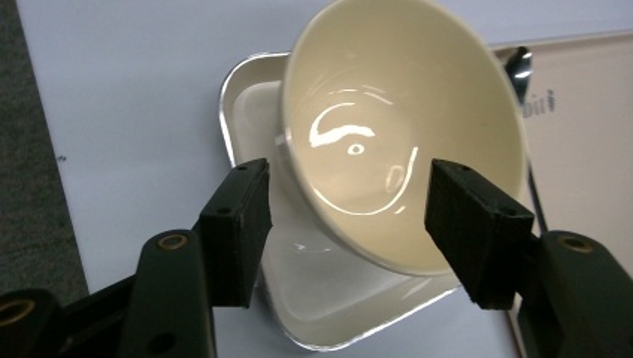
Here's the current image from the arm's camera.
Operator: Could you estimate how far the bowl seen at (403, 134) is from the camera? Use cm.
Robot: 19.5 centimeters.
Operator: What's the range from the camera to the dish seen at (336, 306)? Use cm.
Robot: 17.5 centimeters.
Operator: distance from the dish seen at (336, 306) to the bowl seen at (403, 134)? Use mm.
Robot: 106 millimeters.
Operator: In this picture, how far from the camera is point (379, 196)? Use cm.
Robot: 18.6 centimeters.
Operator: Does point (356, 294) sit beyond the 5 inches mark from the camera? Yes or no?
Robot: Yes.
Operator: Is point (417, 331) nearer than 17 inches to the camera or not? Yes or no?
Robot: Yes.
